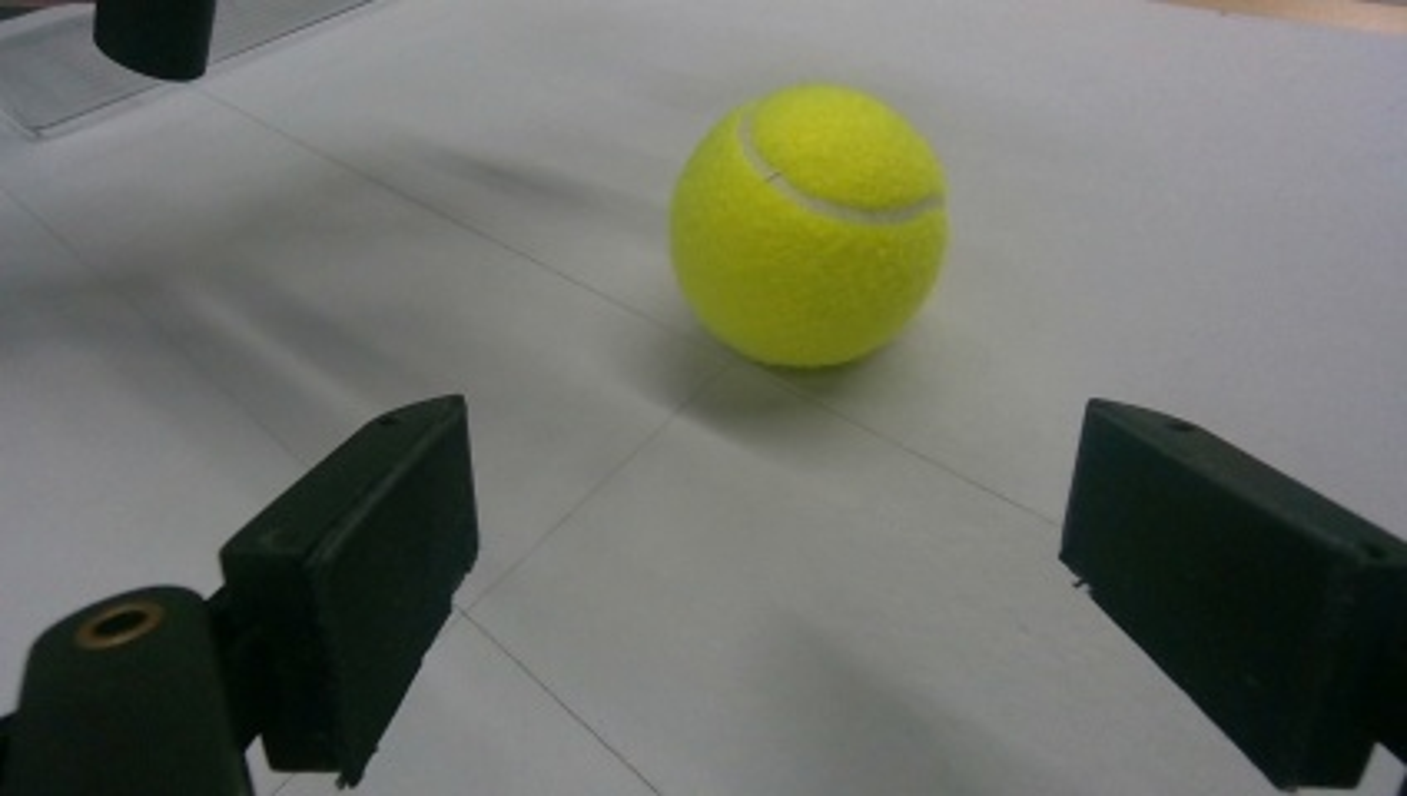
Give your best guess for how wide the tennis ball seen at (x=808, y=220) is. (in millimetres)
Approx. 60mm
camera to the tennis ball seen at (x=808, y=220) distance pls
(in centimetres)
Approx. 14.8cm
